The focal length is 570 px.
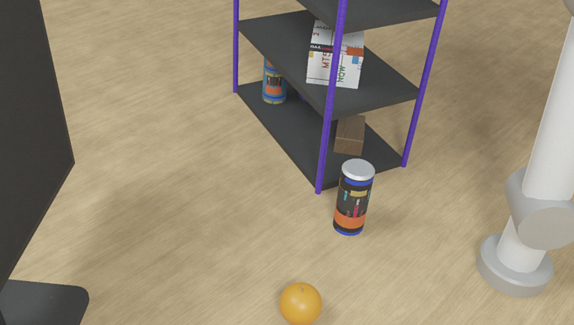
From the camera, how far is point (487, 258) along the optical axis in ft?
2.946

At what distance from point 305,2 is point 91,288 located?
0.556 meters

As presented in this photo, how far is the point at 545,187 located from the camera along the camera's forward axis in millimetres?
778

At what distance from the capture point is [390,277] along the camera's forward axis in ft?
2.953

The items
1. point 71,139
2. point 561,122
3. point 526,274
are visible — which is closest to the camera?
point 561,122

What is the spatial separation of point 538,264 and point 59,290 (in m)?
0.726

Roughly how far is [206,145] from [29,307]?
45.8 cm

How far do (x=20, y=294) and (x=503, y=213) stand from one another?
0.816 m

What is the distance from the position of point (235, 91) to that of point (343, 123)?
293mm

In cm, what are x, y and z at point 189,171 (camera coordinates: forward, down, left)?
(106.9, 1.7, 18.4)

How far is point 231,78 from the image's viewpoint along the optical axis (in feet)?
4.413

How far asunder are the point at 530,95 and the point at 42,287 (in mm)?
1148

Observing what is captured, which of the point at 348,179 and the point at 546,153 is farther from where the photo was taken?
the point at 348,179

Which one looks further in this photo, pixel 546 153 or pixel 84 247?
pixel 84 247

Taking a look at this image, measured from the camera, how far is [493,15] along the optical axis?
1736 millimetres

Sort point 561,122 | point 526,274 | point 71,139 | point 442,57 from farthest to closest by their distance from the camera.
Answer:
point 442,57, point 71,139, point 526,274, point 561,122

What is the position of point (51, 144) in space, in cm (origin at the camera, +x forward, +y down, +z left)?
(83.4, -2.6, 34.7)

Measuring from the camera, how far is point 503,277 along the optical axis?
87.2cm

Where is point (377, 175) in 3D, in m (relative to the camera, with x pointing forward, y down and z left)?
(1.096, 0.026, -0.175)

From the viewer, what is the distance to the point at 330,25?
2.828 feet

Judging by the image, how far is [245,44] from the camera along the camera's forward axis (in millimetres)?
1483

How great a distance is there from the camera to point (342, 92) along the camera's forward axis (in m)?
0.995

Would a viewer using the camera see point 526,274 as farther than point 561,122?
Yes
